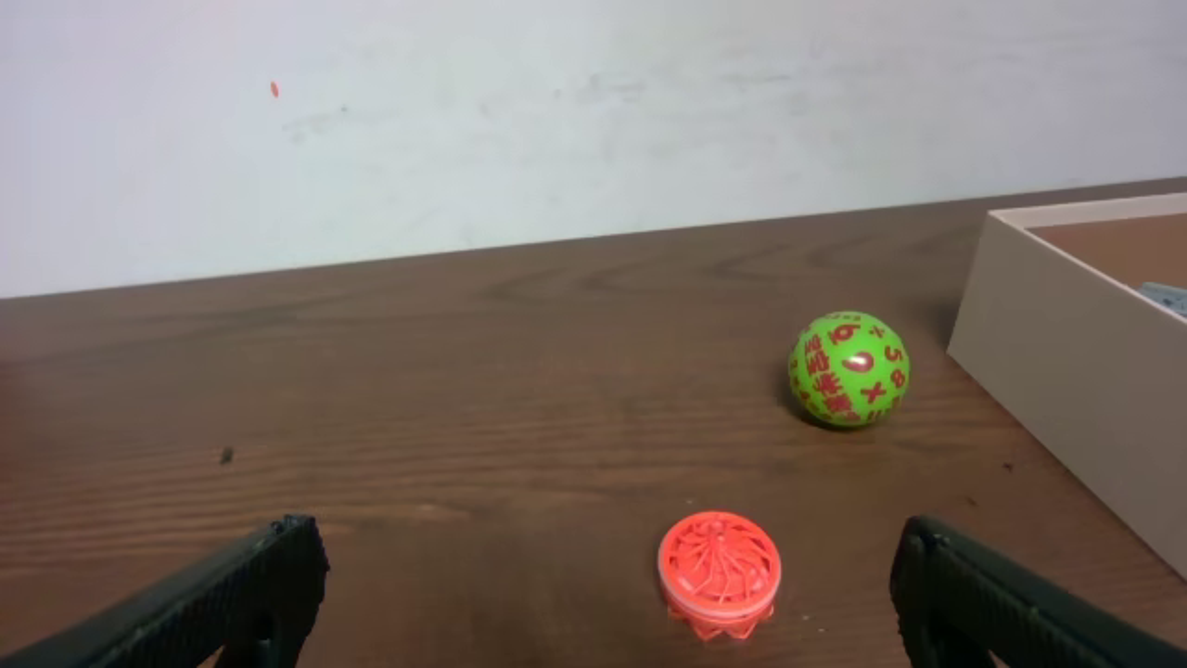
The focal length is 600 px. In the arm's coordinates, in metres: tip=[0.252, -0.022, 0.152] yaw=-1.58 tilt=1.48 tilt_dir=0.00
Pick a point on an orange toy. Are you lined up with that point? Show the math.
Orange toy: at (718, 555)
Spot straight below the gripper: below the image
Offset right in the image: about 0.046 m
Offset up in the image: about 0.107 m
Image right, in the arm's axes = (cos(yaw), sin(yaw)) = (cos(-1.58), sin(-1.58)) = (-0.009, -1.000)
Image up, in the arm's axes = (-sin(yaw), cos(yaw)) = (1.000, -0.009)
Move = offset right * image right + offset up * image up = 0.046 * (-0.009, -1.000) + 0.107 * (1.000, -0.009) = (0.107, -0.047) m
Goal = tip + move = (0.252, -0.022) + (0.107, -0.047) = (0.359, -0.069) m
Length of the move = sqrt(0.107^2 + (-0.047)^2) = 0.117 m
Lined up (within 0.02 m)? 0.117 >= 0.02, so no
